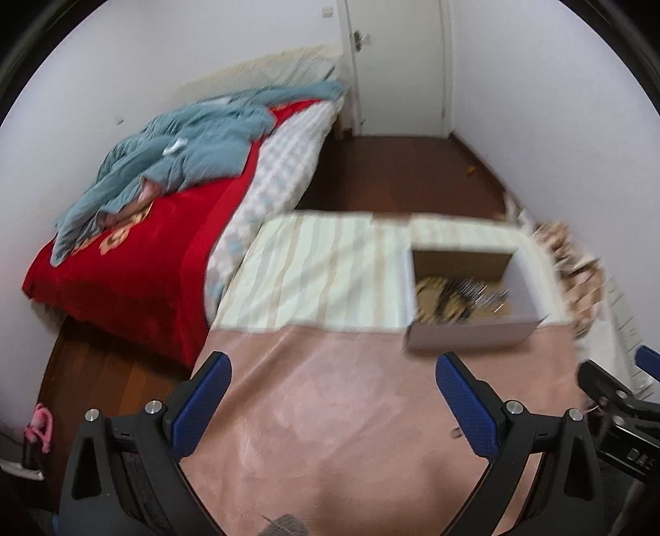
<question>Depth of point (393,128) from the viewer (millimetres)?</question>
<answer>Approx. 2036 mm.</answer>
<question>depth of point (178,178)
Answer in millimetres.</question>
<answer>Approx. 619 mm.</answer>
<question>What's the z-distance of point (401,457) from the camera (millimetres)?</question>
<answer>Approx. 221 mm.</answer>
